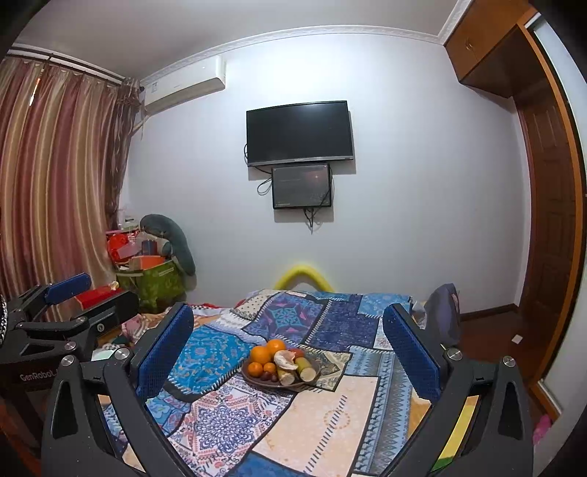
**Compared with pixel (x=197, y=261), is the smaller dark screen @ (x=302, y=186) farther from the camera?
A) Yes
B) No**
B)

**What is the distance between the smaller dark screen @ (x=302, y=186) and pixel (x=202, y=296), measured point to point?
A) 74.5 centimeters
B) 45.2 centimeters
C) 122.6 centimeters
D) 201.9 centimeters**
C)

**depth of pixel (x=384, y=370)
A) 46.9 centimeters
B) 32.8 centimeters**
A)

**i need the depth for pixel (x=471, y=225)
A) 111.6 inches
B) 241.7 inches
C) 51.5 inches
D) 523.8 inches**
C)

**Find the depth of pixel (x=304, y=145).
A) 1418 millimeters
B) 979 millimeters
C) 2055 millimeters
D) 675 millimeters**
A)

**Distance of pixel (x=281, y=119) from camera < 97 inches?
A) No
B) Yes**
B)

